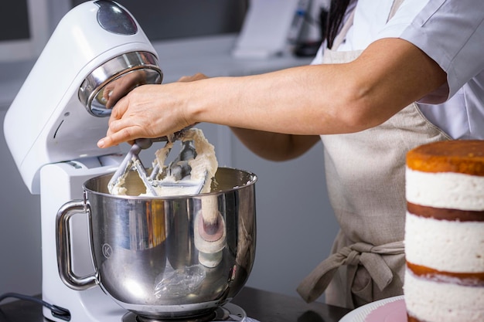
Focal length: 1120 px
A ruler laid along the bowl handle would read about 0.12 m.
